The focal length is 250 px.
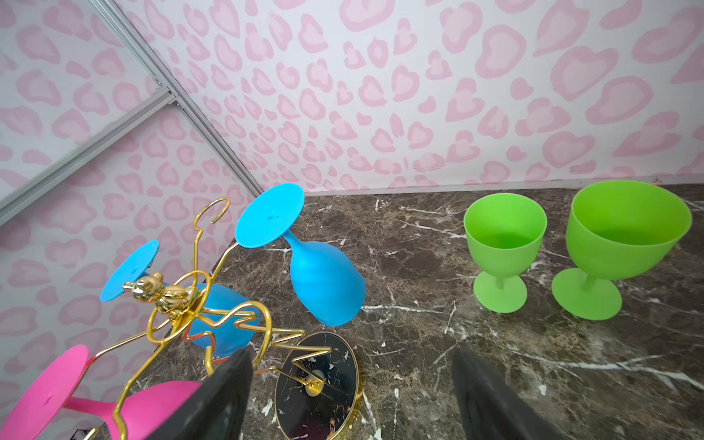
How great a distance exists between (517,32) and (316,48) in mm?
349

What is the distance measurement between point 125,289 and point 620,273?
47.7 cm

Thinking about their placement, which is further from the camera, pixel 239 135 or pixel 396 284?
pixel 239 135

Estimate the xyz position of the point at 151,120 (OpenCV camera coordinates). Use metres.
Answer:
(-0.545, -0.259, 0.676)

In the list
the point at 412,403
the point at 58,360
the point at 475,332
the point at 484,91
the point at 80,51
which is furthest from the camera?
the point at 80,51

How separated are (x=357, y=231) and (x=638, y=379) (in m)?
0.480

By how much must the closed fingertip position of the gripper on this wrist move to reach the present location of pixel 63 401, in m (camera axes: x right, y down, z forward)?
(-0.220, 0.080, 0.096)

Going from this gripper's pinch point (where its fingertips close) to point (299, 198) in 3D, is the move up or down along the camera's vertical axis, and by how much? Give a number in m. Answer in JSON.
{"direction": "up", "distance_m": 0.071}

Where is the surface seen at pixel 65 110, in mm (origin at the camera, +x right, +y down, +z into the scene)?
(-630, -229, 543)

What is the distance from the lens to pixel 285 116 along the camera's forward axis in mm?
648

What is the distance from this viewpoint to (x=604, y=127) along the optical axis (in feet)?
1.351

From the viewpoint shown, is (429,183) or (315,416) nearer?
(315,416)

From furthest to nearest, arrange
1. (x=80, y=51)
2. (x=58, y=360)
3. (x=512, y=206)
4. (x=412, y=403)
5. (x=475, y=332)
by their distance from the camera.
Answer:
(x=80, y=51)
(x=475, y=332)
(x=412, y=403)
(x=512, y=206)
(x=58, y=360)

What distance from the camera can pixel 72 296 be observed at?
56.5 cm

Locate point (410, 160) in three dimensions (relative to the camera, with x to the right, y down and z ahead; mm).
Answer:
(149, -139, 607)

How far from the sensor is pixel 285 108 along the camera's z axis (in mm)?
633

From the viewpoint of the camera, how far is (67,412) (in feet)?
1.835

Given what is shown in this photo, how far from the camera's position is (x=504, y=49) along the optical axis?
38.9 cm

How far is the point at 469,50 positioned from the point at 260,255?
2.128ft

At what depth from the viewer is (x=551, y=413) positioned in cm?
29.6

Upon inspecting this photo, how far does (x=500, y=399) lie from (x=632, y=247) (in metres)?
0.274

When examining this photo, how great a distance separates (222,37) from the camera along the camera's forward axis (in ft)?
1.817

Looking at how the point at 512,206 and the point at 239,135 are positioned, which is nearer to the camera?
the point at 512,206

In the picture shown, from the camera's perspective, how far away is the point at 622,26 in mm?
327

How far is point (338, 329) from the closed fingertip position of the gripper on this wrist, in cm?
40.6

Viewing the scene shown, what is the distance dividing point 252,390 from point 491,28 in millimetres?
706

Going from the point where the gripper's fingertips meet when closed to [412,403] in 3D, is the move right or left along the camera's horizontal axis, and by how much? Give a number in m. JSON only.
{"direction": "right", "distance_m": 0.092}
